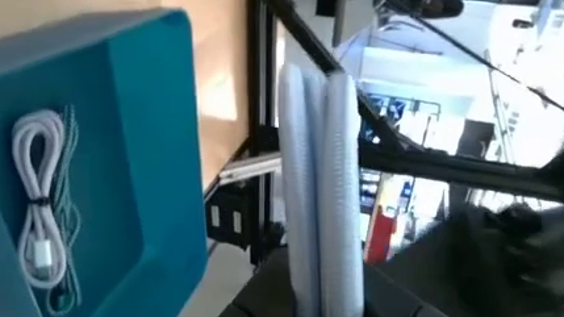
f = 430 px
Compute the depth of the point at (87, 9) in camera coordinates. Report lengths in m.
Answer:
Roughly 0.306 metres.
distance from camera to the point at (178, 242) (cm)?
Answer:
About 39.9 centimetres from the camera.
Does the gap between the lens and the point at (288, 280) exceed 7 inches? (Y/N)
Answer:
N
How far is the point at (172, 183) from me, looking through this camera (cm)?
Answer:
37.2 centimetres.
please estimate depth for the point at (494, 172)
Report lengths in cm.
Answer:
About 59.3 centimetres.
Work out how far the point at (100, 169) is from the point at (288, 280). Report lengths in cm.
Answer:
My estimate is 29.9 centimetres.
